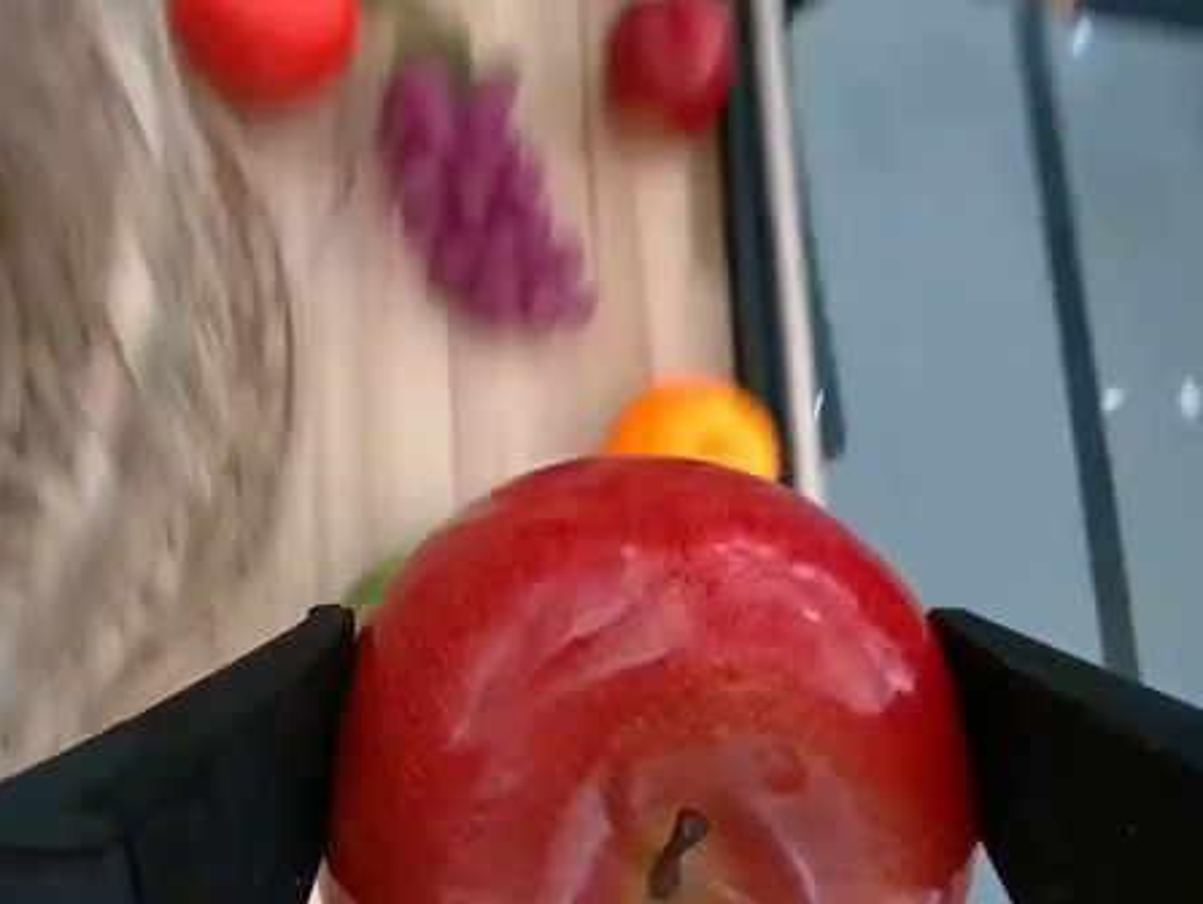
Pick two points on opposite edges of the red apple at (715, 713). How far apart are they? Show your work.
Real size ≈ 6.4 cm
Edges: (346, 713), (956, 713)
Size in the image = 956 − 346 = 610 px
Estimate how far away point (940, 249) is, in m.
1.474
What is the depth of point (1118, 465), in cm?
149.4
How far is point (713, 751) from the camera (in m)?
0.082
